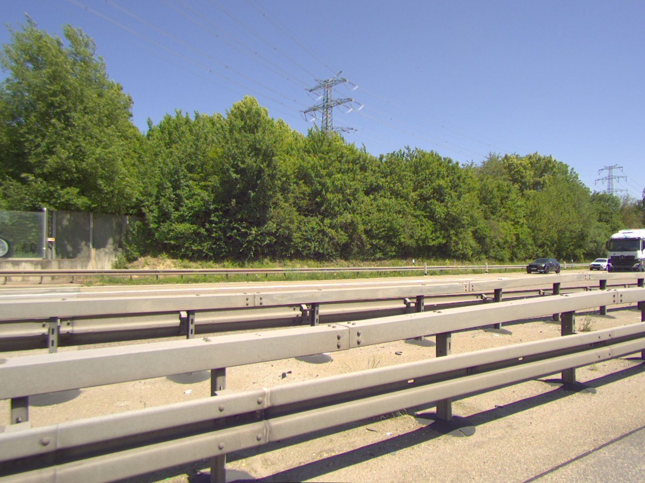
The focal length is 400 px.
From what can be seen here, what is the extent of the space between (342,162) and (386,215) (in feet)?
19.8

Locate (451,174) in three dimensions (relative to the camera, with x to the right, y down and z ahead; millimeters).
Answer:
(14408, -7267, 45002)

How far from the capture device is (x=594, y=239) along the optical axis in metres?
73.7

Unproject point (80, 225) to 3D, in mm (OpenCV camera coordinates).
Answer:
(-13933, -881, 22352)

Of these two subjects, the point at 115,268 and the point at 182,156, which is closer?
the point at 115,268

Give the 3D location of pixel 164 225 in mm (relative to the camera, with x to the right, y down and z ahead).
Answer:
(-10353, -1010, 25632)

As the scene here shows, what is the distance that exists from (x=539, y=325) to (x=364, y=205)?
28.4m

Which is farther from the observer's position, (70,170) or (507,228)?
(507,228)

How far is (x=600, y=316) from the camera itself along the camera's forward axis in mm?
9092

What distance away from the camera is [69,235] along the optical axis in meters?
21.9

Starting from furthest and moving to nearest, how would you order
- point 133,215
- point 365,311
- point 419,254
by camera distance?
point 419,254, point 133,215, point 365,311

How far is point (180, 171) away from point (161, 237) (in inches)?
204

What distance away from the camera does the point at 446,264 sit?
36.1 metres

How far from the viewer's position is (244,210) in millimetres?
27662

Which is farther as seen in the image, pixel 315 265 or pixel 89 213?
pixel 315 265

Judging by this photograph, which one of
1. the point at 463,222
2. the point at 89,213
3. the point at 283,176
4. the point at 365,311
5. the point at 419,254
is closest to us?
the point at 365,311

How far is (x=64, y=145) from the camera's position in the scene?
20.7 metres

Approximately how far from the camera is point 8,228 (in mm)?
20281

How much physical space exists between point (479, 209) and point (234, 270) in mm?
36778

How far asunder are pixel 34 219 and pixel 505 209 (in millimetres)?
54139

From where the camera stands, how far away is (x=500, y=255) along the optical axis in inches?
2056

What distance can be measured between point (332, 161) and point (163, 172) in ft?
44.8

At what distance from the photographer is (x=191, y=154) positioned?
28427 millimetres
